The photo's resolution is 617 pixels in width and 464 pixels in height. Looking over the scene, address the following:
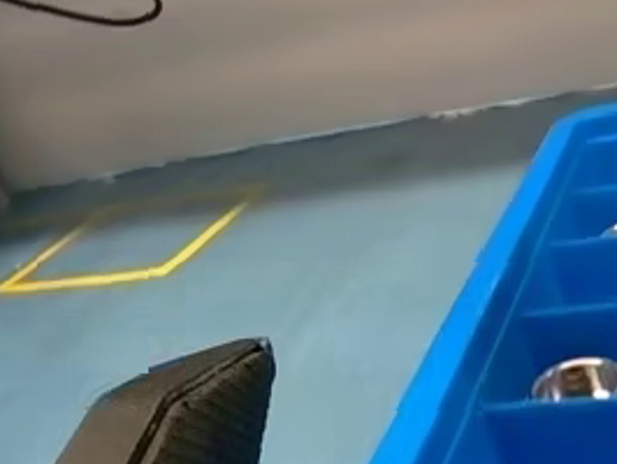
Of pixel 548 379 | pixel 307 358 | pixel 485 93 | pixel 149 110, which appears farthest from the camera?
pixel 149 110

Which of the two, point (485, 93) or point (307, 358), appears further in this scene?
point (485, 93)

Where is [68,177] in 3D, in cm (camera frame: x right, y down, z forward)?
(-21.7, -5.0, 90.5)

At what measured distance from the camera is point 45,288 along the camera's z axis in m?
0.632

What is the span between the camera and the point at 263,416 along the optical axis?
0.342 feet

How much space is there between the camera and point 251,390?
10.1cm

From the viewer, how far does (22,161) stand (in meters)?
0.919

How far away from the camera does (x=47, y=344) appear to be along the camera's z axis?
1.766 feet

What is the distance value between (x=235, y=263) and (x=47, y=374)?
123 millimetres

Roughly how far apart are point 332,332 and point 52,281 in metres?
0.276

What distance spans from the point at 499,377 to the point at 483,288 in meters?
0.030

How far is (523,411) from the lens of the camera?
256mm

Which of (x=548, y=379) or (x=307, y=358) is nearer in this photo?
(x=548, y=379)

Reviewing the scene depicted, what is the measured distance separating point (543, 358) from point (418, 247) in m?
0.202

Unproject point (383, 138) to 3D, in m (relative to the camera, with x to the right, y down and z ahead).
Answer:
(0.060, -0.073, 0.719)

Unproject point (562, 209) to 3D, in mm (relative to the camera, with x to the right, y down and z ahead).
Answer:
(104, -9, 366)

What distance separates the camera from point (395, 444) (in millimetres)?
226

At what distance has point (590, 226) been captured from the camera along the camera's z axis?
1.256 feet

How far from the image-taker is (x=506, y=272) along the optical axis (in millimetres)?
298

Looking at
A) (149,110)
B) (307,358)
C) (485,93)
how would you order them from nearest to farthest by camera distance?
(307,358)
(485,93)
(149,110)

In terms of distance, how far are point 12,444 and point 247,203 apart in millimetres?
276

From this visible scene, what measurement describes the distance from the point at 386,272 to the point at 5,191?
1.827 feet
